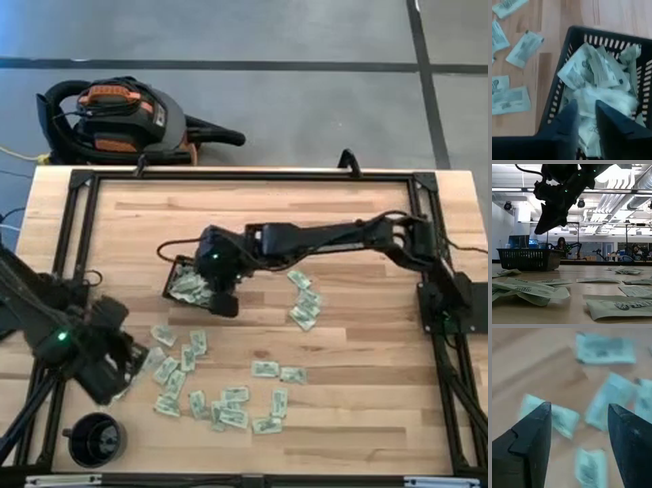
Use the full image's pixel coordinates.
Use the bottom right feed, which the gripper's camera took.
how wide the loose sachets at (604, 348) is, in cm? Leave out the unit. 3.1
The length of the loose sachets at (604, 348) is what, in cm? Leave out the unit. 6.6
